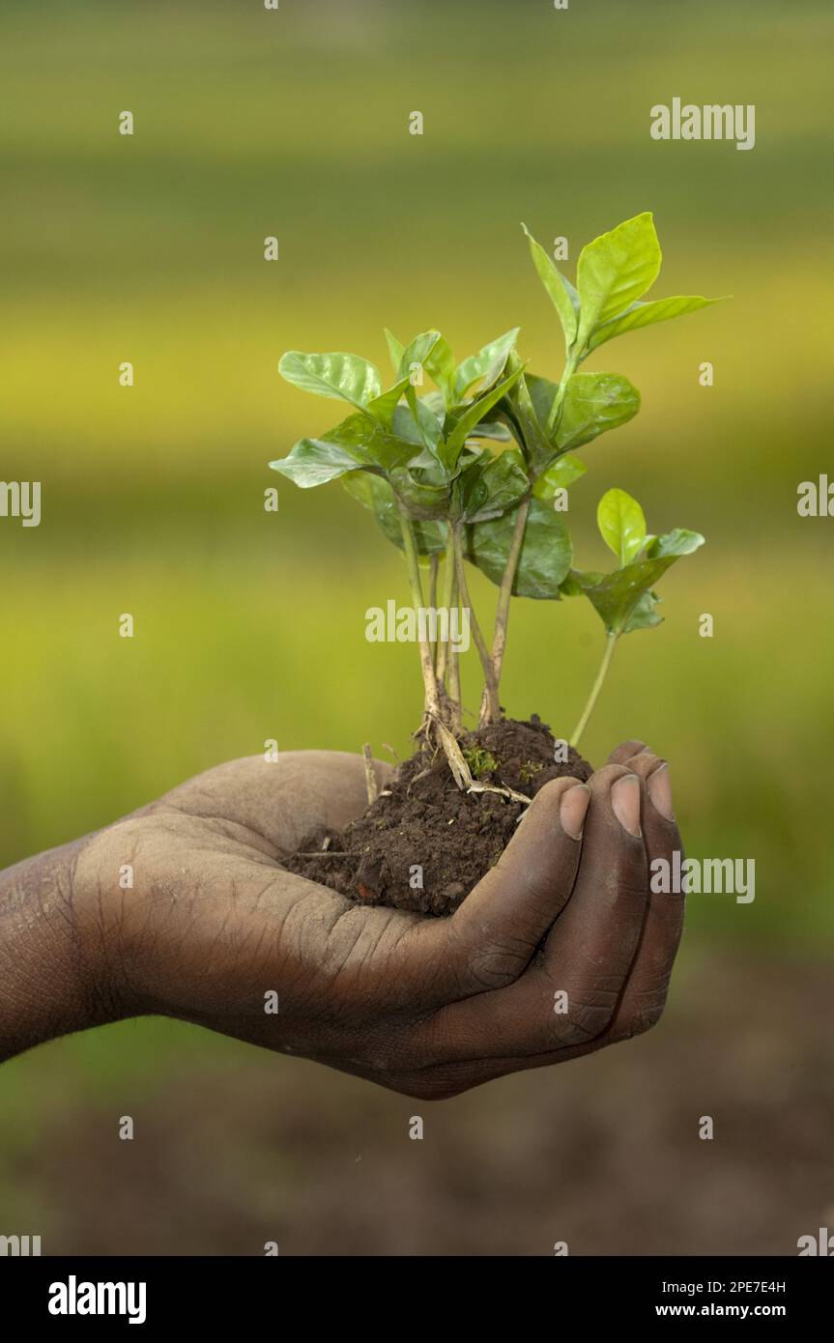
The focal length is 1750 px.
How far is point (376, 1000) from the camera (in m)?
0.427
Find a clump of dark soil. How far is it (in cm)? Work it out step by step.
Position in the image: (440, 822)
Edge pixels: (331, 887), (565, 744)
Size in pixels = √((565 - 331)² + (887 - 744)²) = 274 px
Physical size ≈ 6.9 cm
Distance from the camera = focal length · physical size / size in pixels = 1750 · 6.9 / 274 = 44.1 cm
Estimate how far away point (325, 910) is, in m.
0.429
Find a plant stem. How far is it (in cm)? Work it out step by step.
Position in the image: (505, 603)
Edge pixels: (483, 722), (530, 496)
Size in pixels = √((530 - 483)² + (722 - 496)²) = 231 px
Physical size ≈ 6.2 cm
Distance from the camera = focal length · physical size / size in pixels = 1750 · 6.2 / 231 = 47.0 cm
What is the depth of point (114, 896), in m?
0.441
